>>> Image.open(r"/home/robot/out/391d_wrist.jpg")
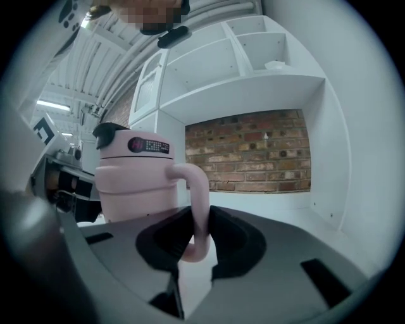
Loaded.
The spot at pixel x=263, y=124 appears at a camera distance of 46 centimeters.
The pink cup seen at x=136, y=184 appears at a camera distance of 8 centimeters.
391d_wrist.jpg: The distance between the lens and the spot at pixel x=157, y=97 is 38 centimeters.
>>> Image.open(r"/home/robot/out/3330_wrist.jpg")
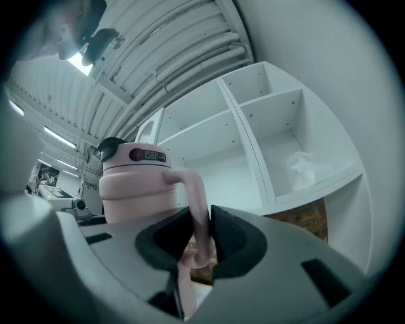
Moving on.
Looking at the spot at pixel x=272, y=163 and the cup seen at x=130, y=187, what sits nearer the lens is the cup seen at x=130, y=187.
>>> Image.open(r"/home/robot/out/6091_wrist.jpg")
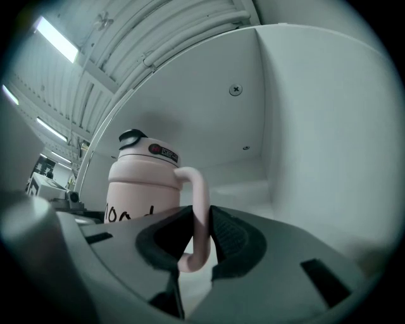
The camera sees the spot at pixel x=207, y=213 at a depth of 9 centimeters.
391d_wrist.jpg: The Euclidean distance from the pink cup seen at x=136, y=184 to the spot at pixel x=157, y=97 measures 46 centimeters.
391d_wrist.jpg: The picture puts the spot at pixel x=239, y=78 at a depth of 23 centimeters.
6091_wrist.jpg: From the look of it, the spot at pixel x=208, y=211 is 9 centimeters from the camera.
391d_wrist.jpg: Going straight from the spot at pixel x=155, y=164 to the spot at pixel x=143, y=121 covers 49 centimeters.
